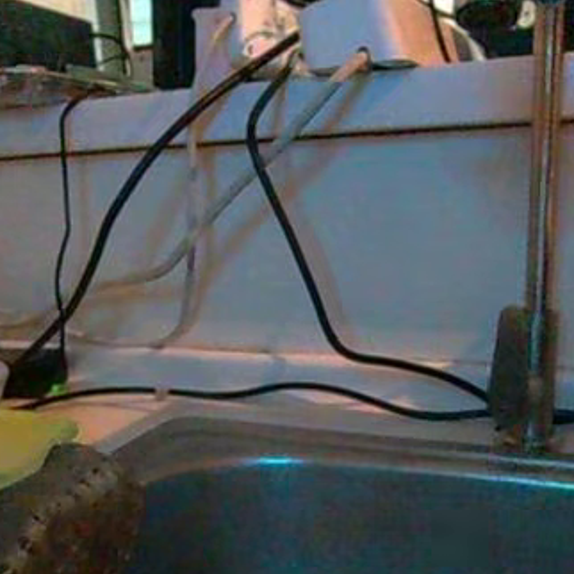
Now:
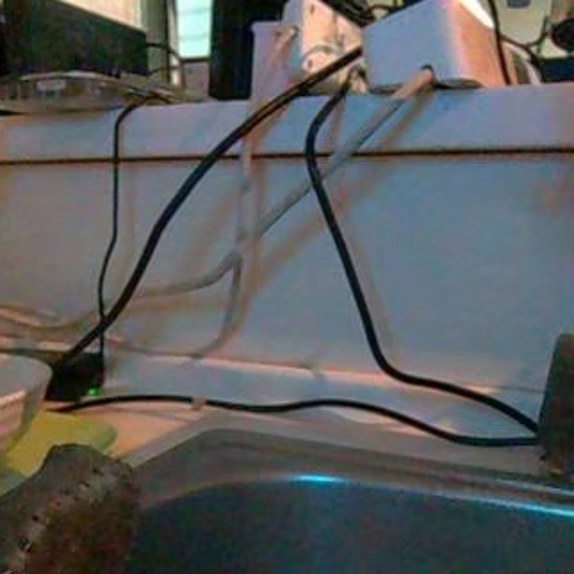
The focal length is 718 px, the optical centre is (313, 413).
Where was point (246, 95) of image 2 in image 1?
[190, 83]
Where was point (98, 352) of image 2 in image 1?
[59, 347]
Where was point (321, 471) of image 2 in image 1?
[289, 454]
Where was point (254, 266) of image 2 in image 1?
[206, 254]
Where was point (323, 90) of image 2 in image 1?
[265, 74]
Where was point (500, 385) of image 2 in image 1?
[451, 360]
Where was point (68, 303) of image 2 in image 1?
[26, 300]
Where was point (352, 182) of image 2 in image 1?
[297, 166]
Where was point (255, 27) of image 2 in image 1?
[195, 14]
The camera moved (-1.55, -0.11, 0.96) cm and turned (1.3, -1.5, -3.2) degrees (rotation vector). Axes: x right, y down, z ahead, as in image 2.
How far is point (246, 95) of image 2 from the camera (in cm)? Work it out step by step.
In image 1: (190, 83)
Lens distortion: small
Corrected for the turn = (190, 83) rotated by (-1.3, 1.5, 3.2) degrees = (228, 98)
Disparity in x = 228 − 246 = -18 px
Pixels from centre = 228 − 313 = -85 px
Depth = (focal length × move right − pixels from centre × move ahead) ÷ disparity = (718 × (-1.55) − (-85) × 0.96) ÷ (-18) = (-1112.9 − (-81.6)) ÷ (-18) = -1031.3 ÷ (-18) = 57.3 cm
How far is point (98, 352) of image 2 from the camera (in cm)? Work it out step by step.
In image 1: (59, 347)
Lens distortion: small
Corrected for the turn = (59, 347) rotated by (-1.3, 1.5, 3.2) degrees = (84, 351)
Disparity in x = 84 − 98 = -14 px
Pixels from centre = 84 − 313 = -229 px
Depth = (focal length × move right − pixels from centre × move ahead) ÷ disparity = (718 × (-1.55) − (-229) × 0.96) ÷ (-14) = (-1112.9 − (-219.84)) ÷ (-14) = -893.06 ÷ (-14) = 63.8 cm
